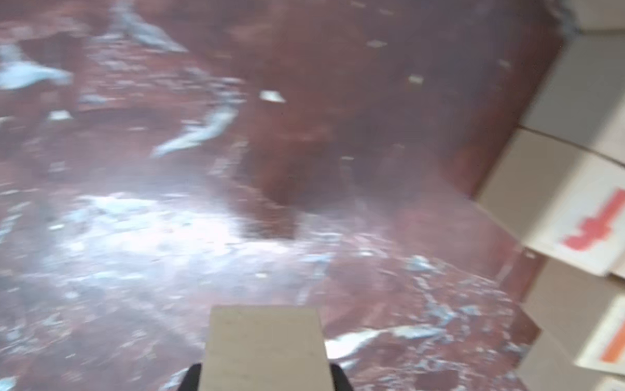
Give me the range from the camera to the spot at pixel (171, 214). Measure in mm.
Maybe 131mm.

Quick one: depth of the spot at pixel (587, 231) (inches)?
I'd estimate 4.6in.

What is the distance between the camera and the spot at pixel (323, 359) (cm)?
The spot at pixel (323, 359) sits about 8.6cm away.

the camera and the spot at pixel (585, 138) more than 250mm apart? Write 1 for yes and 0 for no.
0

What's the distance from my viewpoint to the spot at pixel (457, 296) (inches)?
The camera is 6.3in from the spot at pixel (457, 296).

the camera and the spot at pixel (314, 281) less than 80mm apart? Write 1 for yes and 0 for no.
0

